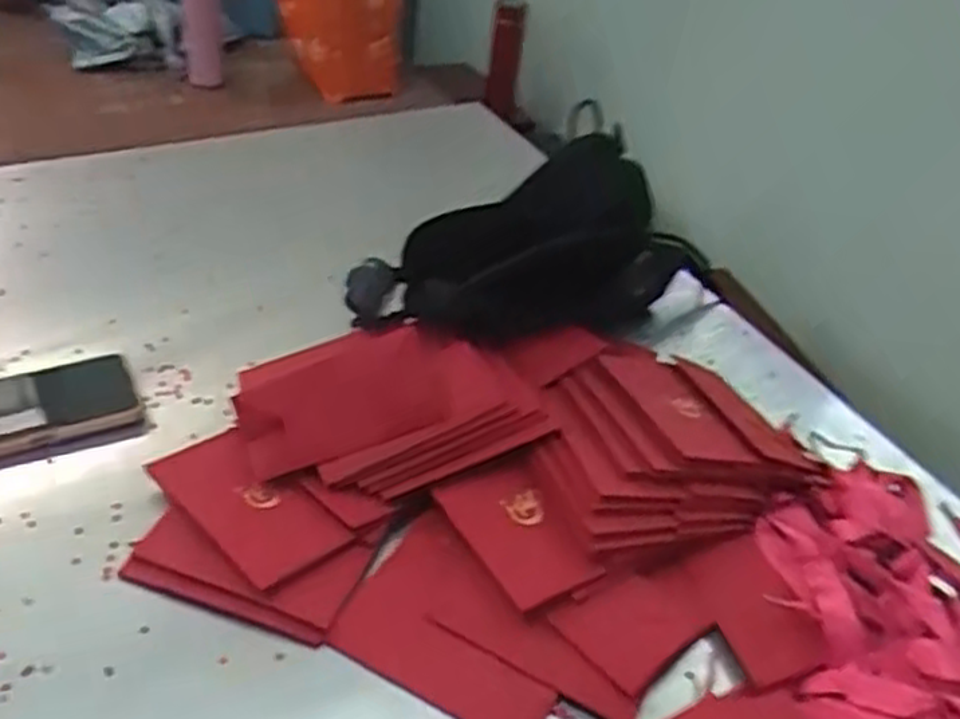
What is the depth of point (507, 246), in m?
0.680
